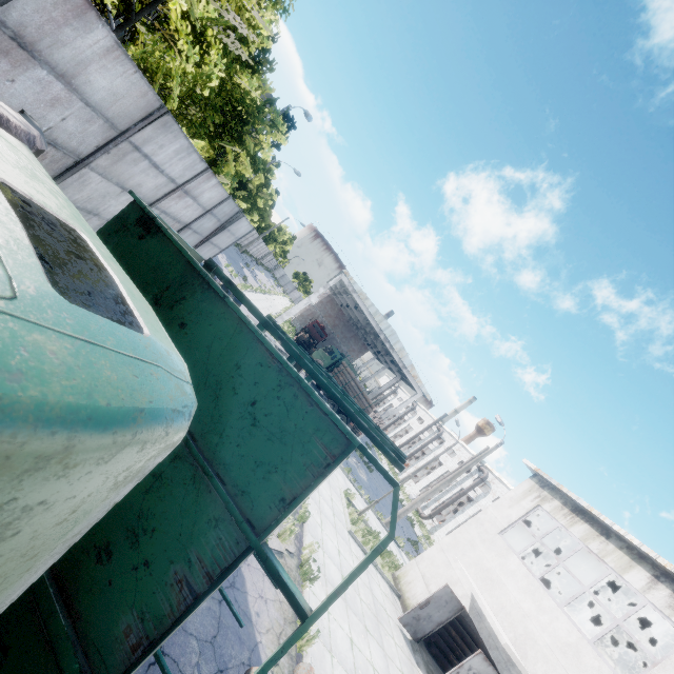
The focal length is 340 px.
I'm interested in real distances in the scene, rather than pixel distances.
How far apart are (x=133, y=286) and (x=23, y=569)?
0.98m

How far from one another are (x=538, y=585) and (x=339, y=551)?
22.4 feet

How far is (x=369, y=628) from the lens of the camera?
9.68 meters

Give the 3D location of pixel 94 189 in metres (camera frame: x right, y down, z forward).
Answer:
(-5.05, -3.08, 7.00)

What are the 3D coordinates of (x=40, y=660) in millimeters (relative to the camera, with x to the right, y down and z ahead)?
(-1402, 1531, 1594)

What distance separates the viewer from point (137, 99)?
18.7 ft

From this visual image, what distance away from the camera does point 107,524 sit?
1.74 meters

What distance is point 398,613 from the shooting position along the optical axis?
12820 millimetres

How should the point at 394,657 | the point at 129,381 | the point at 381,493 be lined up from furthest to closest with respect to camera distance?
the point at 381,493 → the point at 394,657 → the point at 129,381

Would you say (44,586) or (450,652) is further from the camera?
(450,652)

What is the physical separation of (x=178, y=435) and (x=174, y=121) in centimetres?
766

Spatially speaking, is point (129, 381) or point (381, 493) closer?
point (129, 381)

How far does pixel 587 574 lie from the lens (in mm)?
15773

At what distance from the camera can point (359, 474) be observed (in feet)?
78.8

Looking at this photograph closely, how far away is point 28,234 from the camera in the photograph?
5.08 ft

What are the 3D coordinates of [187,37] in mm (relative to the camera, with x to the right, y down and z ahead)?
(-3119, -6272, 7055)

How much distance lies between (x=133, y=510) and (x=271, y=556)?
2.57 ft

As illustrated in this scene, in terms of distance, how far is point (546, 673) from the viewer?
9.43 meters

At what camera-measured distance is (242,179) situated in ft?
54.8

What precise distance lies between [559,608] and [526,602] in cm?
99

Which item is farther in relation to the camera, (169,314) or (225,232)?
(225,232)

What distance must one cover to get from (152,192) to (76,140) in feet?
8.94

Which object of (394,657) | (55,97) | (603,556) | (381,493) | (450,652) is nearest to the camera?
(55,97)
